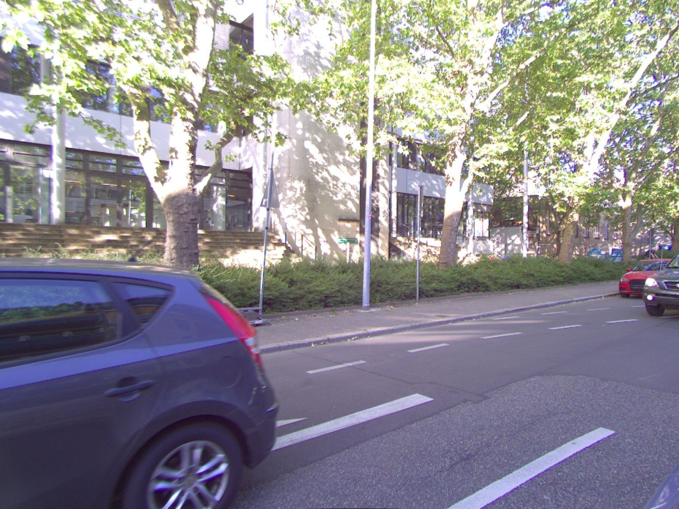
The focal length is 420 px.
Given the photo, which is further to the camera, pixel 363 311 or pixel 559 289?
pixel 559 289

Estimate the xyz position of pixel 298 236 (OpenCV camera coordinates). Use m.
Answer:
(-1.85, -0.81, 19.17)

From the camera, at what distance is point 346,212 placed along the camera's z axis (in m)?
20.5

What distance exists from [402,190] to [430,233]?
3.83 meters

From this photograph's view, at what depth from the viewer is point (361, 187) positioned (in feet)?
69.4

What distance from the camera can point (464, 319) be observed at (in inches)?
392

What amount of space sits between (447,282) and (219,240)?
8.87 meters

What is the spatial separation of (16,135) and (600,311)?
2107cm

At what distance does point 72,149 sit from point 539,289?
19735mm

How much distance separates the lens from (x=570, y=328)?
27.5ft

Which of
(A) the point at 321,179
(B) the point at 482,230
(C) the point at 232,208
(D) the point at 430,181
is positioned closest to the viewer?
(A) the point at 321,179

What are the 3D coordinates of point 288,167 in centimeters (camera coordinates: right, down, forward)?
(-228, -379, 1914)

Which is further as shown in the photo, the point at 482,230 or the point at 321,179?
the point at 482,230

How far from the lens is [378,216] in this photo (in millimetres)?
21858

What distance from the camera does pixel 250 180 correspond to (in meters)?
22.9

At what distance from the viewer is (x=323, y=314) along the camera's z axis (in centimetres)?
970

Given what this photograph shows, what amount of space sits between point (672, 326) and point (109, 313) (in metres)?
9.94

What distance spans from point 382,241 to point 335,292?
12.0 meters

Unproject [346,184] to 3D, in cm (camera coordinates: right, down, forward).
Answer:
(35, -329, 2051)

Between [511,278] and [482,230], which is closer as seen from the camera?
[511,278]

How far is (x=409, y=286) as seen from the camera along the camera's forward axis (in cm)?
1186

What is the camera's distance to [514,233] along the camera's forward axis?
4472cm

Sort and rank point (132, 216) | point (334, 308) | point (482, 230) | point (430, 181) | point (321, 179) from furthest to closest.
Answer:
1. point (482, 230)
2. point (430, 181)
3. point (132, 216)
4. point (321, 179)
5. point (334, 308)
